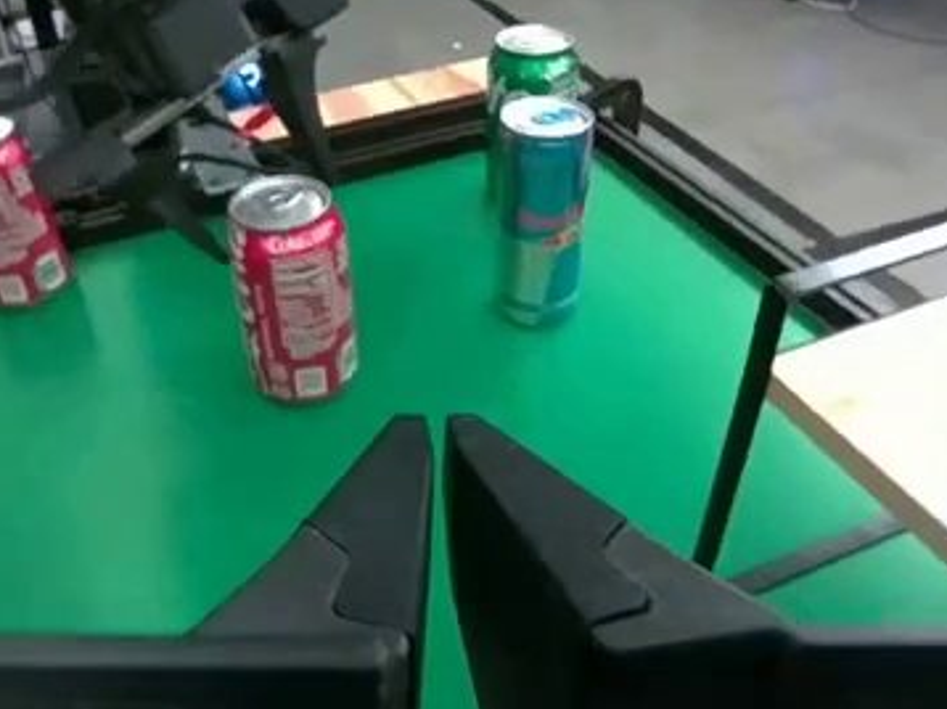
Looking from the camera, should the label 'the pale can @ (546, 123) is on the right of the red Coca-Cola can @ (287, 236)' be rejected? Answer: No
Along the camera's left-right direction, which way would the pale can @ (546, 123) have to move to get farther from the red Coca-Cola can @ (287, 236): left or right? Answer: Right
